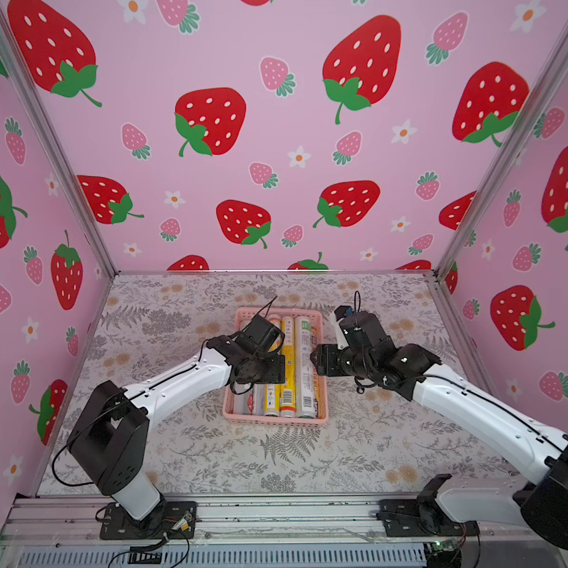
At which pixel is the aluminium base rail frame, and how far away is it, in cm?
(344, 531), 74.2 cm
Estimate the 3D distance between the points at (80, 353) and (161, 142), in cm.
66.9
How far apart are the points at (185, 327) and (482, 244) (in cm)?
95.0
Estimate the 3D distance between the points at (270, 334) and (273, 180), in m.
0.533
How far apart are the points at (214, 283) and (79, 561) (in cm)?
81.0
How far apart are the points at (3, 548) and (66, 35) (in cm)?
109.9
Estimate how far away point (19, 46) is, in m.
0.750
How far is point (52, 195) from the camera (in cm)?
93.5
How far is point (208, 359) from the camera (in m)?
0.586
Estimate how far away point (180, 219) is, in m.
1.113
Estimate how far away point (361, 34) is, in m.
0.746
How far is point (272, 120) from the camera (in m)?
0.886
